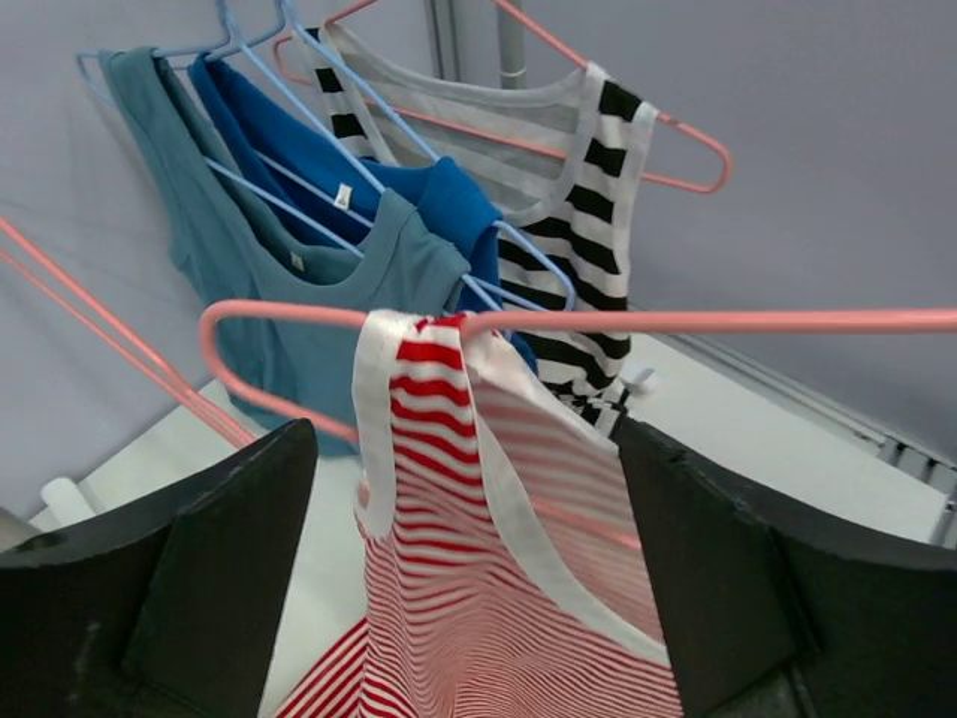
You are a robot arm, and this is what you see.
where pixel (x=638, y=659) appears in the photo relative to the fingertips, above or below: below
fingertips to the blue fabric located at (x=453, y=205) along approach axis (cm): 19.0
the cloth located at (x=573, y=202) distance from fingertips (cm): 31.9
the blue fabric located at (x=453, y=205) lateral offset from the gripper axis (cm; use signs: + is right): -1.4
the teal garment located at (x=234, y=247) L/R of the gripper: left
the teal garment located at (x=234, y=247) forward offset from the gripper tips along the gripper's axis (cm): 31.0
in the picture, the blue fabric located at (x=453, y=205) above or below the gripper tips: above
